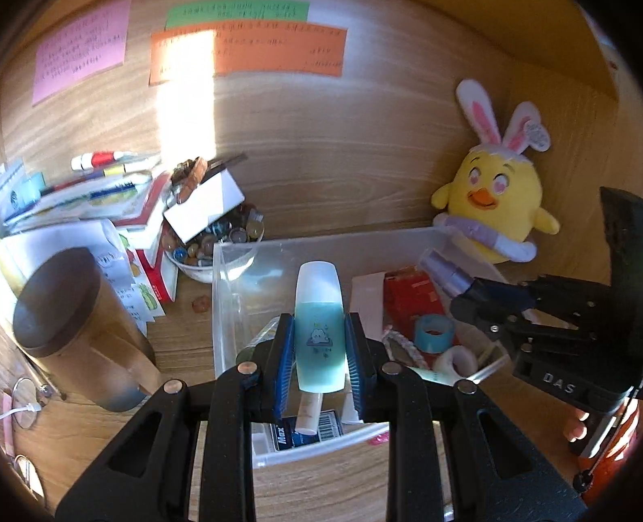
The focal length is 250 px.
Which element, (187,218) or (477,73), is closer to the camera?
(187,218)

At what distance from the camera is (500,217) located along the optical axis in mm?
262

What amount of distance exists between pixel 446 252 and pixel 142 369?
31.2 cm

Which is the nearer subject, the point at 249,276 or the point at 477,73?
the point at 249,276

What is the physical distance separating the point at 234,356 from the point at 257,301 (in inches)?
3.45

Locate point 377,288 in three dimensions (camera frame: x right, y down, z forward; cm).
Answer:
(5.3, 2.6, 23.1)

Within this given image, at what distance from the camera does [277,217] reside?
319 mm

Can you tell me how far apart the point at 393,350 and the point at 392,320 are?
0.036 metres

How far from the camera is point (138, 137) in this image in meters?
0.189

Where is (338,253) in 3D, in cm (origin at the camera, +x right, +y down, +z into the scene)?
(1.5, -0.7, 22.9)

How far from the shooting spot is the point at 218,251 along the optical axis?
0.184m

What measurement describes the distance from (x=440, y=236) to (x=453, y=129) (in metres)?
0.195

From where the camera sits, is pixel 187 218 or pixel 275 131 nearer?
pixel 187 218

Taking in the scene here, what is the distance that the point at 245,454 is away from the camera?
0.147 ft

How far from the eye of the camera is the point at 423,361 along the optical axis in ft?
0.647

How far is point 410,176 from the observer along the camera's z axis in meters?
0.347

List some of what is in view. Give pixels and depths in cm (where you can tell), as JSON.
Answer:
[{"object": "brown lidded mug", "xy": [73, 329]}, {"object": "clear plastic bin", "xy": [228, 305]}, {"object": "light-blue bottle", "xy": [320, 333], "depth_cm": 11.4}, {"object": "yellow chick plush", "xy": [491, 203], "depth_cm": 26.9}]

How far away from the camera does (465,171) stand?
0.308 metres
